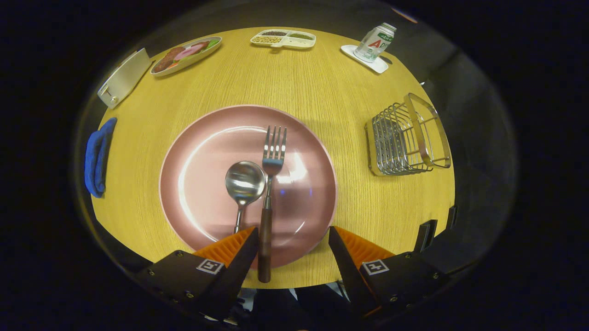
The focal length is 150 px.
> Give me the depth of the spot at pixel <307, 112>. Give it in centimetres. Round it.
Approximately 20 centimetres.
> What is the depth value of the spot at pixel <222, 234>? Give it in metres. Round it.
0.14 metres.
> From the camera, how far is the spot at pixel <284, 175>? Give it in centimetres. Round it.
Around 17 centimetres.
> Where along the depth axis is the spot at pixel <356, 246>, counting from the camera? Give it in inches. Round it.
Roughly 4 inches.
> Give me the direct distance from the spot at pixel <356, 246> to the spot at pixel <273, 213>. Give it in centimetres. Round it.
Straight line: 9 centimetres.
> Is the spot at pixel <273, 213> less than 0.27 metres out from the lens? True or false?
True.
